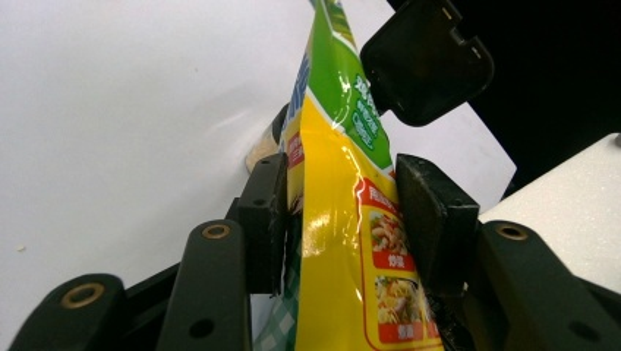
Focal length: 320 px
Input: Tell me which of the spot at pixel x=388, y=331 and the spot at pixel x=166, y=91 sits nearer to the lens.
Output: The spot at pixel x=388, y=331.
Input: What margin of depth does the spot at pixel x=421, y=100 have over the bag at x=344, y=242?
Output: About 0.145 metres.
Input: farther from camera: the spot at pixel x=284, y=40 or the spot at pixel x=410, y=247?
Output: The spot at pixel x=284, y=40.
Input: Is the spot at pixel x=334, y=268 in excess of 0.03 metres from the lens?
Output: Yes.
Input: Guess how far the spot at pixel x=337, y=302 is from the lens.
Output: About 0.073 metres.
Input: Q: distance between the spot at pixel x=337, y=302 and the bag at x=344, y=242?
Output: About 0.014 metres.
